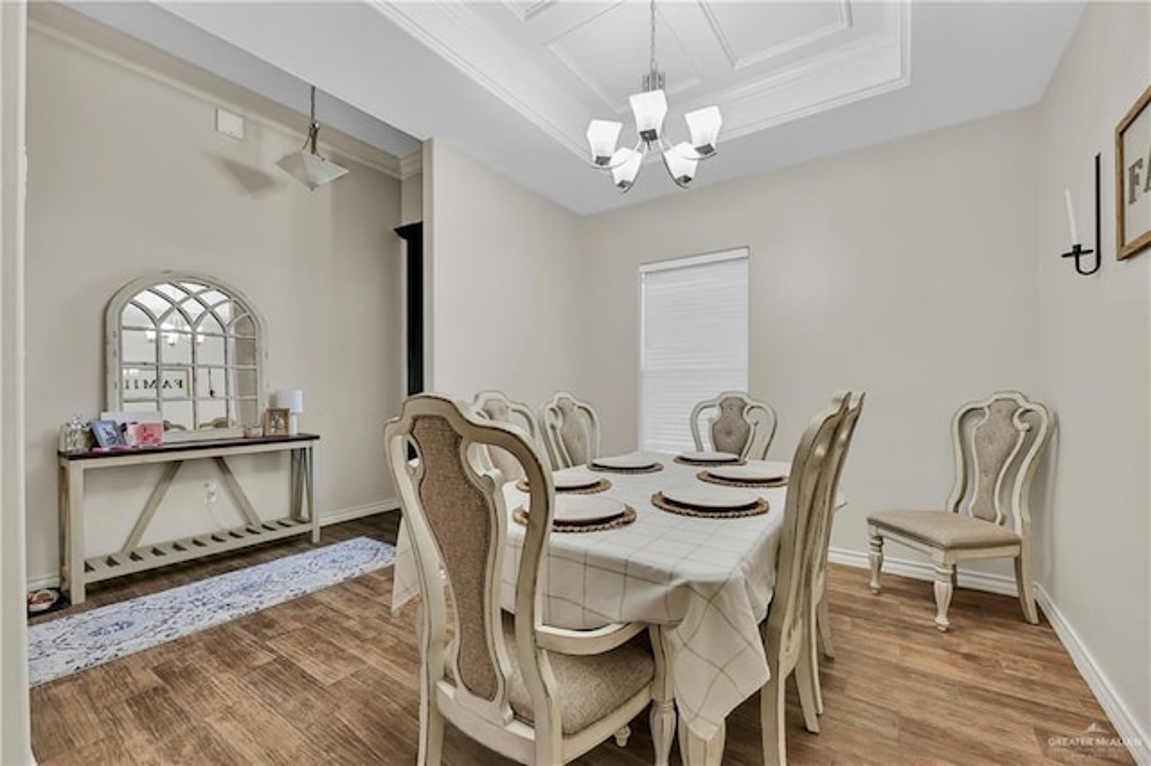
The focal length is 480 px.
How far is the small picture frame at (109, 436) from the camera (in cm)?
275.6
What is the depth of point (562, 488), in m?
1.868
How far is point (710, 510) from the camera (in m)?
1.542
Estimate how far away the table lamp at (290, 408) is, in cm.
356.2
